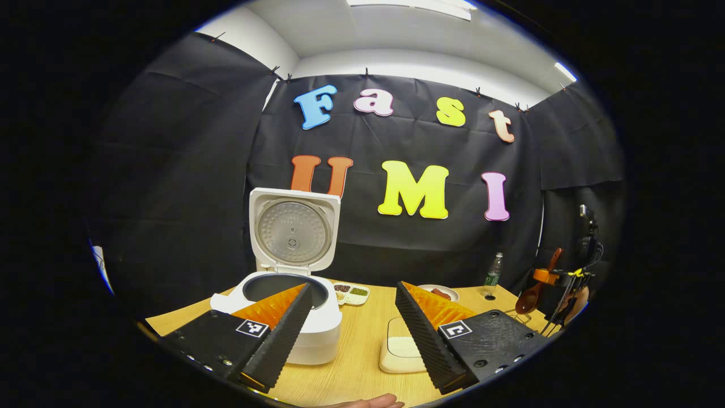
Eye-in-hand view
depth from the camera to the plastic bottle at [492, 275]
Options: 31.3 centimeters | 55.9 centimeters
55.9 centimeters
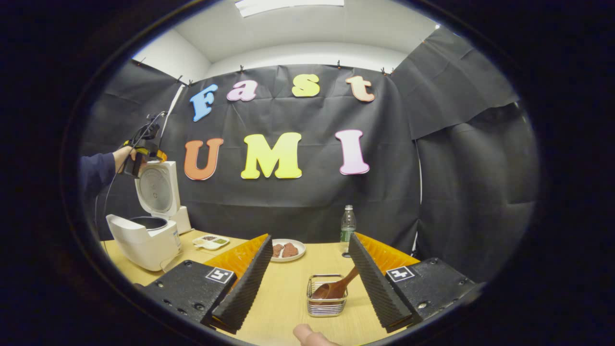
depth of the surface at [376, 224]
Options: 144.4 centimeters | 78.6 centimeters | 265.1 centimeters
78.6 centimeters
